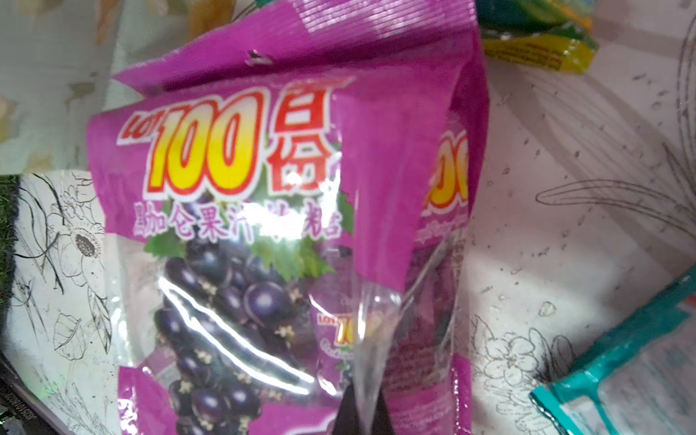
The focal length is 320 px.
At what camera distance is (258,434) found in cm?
10.3

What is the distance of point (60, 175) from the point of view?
0.252m

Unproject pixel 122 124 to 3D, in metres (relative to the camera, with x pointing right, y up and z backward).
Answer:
(-0.073, 0.028, -0.108)

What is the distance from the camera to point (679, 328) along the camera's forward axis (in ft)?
0.295

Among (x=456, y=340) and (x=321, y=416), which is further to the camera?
(x=456, y=340)

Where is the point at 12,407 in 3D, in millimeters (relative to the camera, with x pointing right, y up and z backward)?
(-331, -176, -332)

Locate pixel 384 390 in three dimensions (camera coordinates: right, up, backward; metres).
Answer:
(0.010, -0.043, -0.084)

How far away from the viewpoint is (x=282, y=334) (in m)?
0.093

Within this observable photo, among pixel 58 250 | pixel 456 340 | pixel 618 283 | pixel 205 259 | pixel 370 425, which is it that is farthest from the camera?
pixel 58 250

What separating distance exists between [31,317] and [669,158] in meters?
0.459

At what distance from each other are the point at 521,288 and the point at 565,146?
55mm

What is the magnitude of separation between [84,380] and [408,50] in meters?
0.360

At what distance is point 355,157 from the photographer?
0.076m

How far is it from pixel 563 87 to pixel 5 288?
1.474 feet

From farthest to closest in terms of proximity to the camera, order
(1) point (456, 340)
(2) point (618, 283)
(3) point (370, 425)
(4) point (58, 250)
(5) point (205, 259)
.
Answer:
(4) point (58, 250) → (1) point (456, 340) → (2) point (618, 283) → (5) point (205, 259) → (3) point (370, 425)

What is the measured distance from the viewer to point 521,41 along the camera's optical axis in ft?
0.325

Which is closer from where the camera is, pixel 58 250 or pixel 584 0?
pixel 584 0

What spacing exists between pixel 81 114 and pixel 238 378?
4.40 inches

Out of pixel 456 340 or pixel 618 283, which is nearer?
pixel 618 283

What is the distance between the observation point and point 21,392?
13.38 inches

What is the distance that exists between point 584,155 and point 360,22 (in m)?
0.092

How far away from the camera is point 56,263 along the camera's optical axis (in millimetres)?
274

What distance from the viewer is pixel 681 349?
0.289 ft
